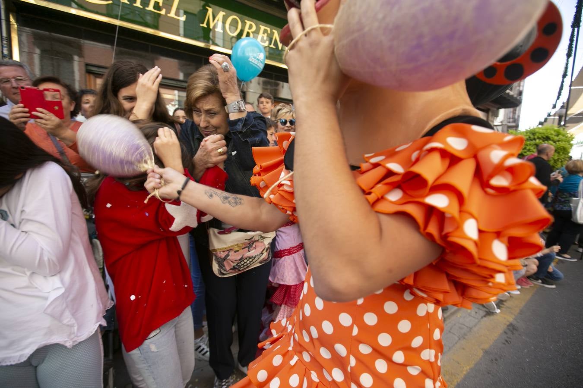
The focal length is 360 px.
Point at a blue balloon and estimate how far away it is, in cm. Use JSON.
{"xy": [248, 58], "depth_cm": 195.0}
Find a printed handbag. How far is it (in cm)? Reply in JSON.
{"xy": [238, 250], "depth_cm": 158.9}
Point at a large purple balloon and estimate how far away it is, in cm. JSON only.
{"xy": [114, 146], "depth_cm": 96.0}
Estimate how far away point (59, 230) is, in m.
1.100
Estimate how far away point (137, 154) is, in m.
0.991
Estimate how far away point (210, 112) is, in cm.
167.4
